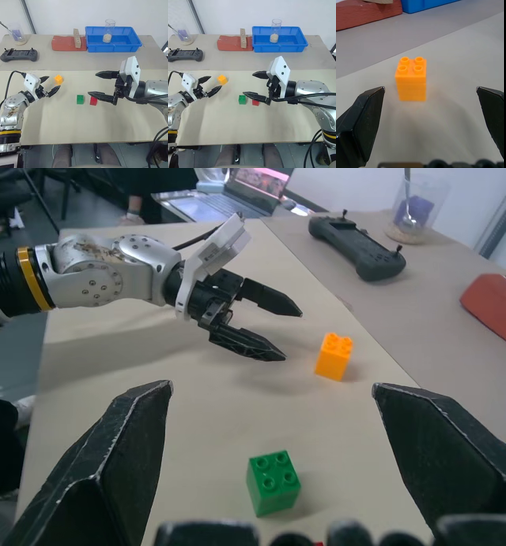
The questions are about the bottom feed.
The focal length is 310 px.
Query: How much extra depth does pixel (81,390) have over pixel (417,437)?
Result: 23.2 cm
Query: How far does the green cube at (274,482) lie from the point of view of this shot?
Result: 22.1 cm
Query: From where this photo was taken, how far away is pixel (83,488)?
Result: 5.6 cm
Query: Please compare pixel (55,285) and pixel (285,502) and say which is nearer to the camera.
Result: pixel (285,502)
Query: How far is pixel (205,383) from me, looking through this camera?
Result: 32.9 cm
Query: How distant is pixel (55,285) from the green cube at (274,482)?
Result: 25.4 cm
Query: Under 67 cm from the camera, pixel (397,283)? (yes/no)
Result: yes
